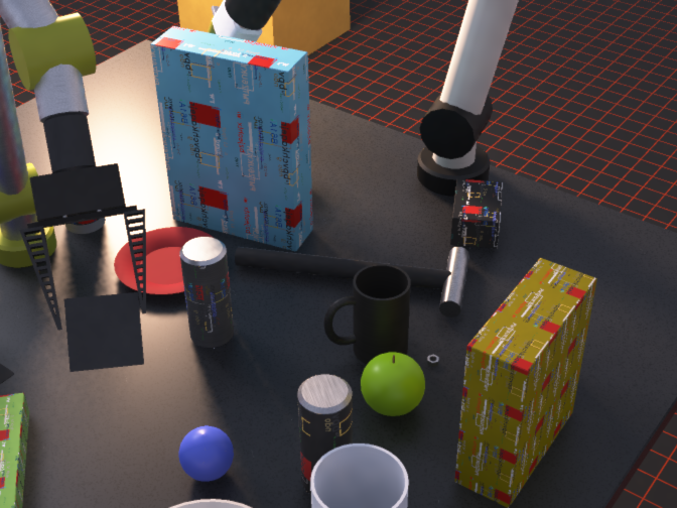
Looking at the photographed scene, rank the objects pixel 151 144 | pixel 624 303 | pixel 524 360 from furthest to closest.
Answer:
pixel 151 144, pixel 624 303, pixel 524 360

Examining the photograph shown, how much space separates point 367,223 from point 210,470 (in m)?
0.50

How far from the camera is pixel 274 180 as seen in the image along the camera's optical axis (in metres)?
1.35

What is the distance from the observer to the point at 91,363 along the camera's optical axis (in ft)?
3.47

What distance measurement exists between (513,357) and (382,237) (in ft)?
1.62

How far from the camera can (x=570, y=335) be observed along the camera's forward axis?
1039mm

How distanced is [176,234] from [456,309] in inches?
15.71

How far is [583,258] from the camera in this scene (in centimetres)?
139.0

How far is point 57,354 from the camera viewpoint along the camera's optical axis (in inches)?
49.30

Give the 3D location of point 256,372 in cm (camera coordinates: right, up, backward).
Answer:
(-9.6, -13.9, -122.5)

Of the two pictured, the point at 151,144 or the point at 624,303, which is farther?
the point at 151,144

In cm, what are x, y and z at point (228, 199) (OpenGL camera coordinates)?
(-14.8, 7.3, -140.0)

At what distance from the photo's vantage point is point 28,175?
1.34 metres

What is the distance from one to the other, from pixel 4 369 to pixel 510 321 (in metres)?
0.61

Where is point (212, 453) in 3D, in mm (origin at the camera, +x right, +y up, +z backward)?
(-129, -202, -1064)

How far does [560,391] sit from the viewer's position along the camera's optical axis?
1.09m

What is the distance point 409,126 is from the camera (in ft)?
9.59

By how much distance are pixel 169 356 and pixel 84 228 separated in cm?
28.7

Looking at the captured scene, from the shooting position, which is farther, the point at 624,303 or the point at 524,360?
the point at 624,303

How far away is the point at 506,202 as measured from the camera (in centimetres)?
149.3

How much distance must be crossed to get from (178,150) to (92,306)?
1.239 feet

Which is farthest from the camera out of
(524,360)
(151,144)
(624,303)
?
(151,144)
